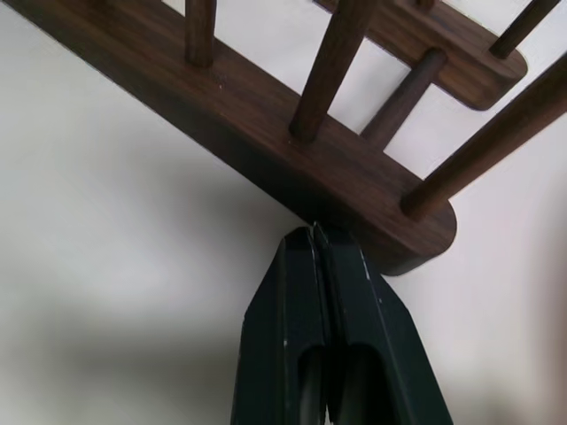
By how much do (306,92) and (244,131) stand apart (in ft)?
0.07

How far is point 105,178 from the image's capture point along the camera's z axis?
10.5 centimetres

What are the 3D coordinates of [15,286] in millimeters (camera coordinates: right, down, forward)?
(-67, 19, 88)

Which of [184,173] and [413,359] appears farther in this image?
[184,173]

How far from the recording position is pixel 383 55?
0.557ft

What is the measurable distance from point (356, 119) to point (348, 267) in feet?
0.30

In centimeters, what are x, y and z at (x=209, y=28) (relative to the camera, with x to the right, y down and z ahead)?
(-1.9, -5.0, 9.5)

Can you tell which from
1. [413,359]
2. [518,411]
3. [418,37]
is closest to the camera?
[413,359]

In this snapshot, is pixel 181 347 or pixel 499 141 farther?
pixel 181 347

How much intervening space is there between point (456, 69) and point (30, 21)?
173 millimetres

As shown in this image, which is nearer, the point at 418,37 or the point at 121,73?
the point at 121,73

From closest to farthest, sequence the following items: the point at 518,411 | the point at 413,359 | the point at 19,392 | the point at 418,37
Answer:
1. the point at 413,359
2. the point at 19,392
3. the point at 518,411
4. the point at 418,37

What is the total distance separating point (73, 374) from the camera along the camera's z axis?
3.28 inches

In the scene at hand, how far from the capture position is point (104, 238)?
0.10m

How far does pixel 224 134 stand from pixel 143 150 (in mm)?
30

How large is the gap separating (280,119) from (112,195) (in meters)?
0.05

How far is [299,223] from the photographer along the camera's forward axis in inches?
4.31

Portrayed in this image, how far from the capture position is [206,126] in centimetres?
10.5

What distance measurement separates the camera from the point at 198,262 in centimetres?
10.0

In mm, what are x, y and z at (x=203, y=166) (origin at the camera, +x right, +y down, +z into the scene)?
(-24, -15, 113)

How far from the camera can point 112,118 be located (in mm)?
114

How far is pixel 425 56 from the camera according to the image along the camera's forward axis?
15.4 centimetres

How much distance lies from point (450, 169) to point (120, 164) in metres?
0.09
